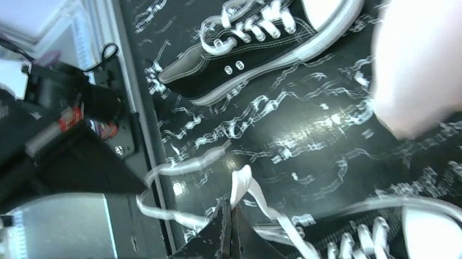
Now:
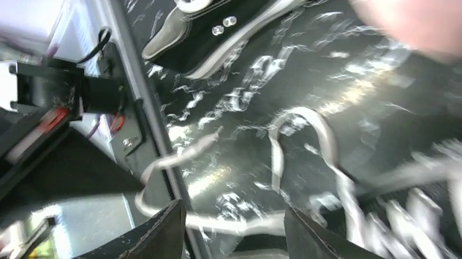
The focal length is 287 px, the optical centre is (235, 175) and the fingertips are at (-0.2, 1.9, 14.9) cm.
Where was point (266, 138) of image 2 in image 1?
[255, 163]
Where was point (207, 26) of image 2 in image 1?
[220, 66]
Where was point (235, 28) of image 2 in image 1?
[242, 71]
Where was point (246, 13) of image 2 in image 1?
[254, 62]
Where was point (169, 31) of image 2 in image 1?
[185, 62]
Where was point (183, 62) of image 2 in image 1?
[192, 89]
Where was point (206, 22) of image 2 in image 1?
[220, 63]
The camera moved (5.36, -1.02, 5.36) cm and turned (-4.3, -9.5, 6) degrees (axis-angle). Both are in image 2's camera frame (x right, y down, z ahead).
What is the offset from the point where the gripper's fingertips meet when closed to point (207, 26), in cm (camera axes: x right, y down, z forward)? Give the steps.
In image 1: (220, 66)
Lens distortion: small
With the camera's turn undone = (220, 66) rotated by (4.3, 9.5, -6) degrees = (255, 40)
Parallax in x = 255 − 207 = 48 px
Pixels from centre = 255 − 235 = 20 px
Depth = (focal length × move right − pixels from centre × move ahead) ÷ parallax = (287 × 5.36 − 20 × 5.36) ÷ 48 = (1538.32 − 107.2) ÷ 48 = 1431.12 ÷ 48 = 29.8 cm
Right of the camera = (x − centre x) × depth ÷ focal length = (207 − 235) × 29.8 ÷ 287 = -2.9 cm
Down from the camera = (y − centre y) × depth ÷ focal length = (26 − 175) × 29.8 ÷ 287 = -15.5 cm
Offset = (right, down, depth) − fingertips = (-2.9, -15.5, 29.8) − (-0.2, 1.9, 14.9) = (-2.7, -17.4, 14.9) cm
If I closed now, would that point be between the fingertips? no
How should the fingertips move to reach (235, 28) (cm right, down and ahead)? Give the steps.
In image 1: (242, 71)
Lens distortion: small
With the camera's turn undone = (242, 71) rotated by (4.3, 9.5, -6) degrees = (278, 41)
Parallax in x = 278 − 235 = 43 px
Pixels from centre = 278 − 235 = 43 px
Depth = (focal length × move right − pixels from centre × move ahead) ÷ parallax = (287 × 5.36 − 43 × 5.36) ÷ 43 = (1538.32 − 230.48) ÷ 43 = 1307.84 ÷ 43 = 30.4 cm
Right of the camera ≈ 0.0 cm
Down from the camera ≈ -15.7 cm
Offset = (right, down, depth) − fingertips = (0.0, -15.7, 30.4) − (-0.2, 1.9, 14.9) = (0.2, -17.6, 15.5) cm
If I closed now, would that point be between the fingertips? no
